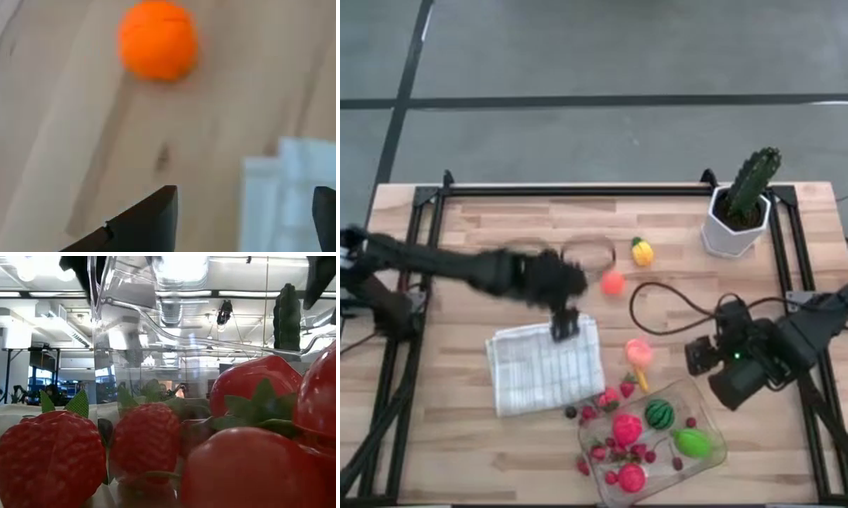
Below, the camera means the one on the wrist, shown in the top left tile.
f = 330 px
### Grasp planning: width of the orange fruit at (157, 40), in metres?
I'd put it at 0.050 metres.

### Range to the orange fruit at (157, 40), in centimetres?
The orange fruit at (157, 40) sits about 19.7 centimetres away.

